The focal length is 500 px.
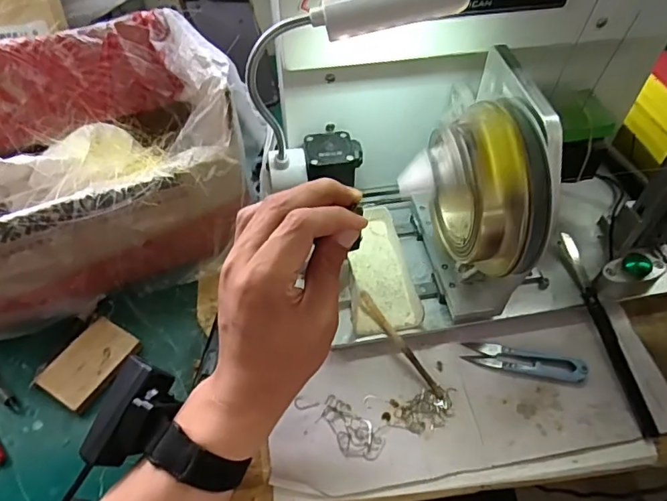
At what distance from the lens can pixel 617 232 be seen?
1.548ft

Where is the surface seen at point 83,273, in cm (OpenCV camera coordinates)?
(-20.6, 1.9, 41.3)

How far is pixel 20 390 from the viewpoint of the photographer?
41.6cm

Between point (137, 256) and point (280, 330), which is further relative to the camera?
point (137, 256)

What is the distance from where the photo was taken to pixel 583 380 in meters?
0.417

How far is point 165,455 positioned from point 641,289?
413mm

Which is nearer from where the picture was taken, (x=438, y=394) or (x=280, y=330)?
(x=280, y=330)

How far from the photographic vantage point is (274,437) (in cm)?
39.0

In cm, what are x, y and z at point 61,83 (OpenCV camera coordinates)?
(-24.7, -15.2, 45.7)

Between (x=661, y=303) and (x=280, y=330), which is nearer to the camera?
(x=280, y=330)

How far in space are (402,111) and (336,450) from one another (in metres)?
0.299

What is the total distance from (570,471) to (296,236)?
279 millimetres

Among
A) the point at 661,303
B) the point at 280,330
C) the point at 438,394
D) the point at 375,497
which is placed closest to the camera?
the point at 280,330

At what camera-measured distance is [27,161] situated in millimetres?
439

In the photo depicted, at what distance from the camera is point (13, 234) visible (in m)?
0.377

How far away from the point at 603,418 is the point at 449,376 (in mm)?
123

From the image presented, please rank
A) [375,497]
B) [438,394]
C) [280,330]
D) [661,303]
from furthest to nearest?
[661,303] > [438,394] > [375,497] > [280,330]

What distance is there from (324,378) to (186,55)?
29.7cm

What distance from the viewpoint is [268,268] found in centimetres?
29.3

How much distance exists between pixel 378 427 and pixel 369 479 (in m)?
0.040

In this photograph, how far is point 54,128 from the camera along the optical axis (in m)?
0.453

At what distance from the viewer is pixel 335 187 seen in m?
0.328

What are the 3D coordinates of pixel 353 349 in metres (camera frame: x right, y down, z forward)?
(0.018, 0.086, 0.439)
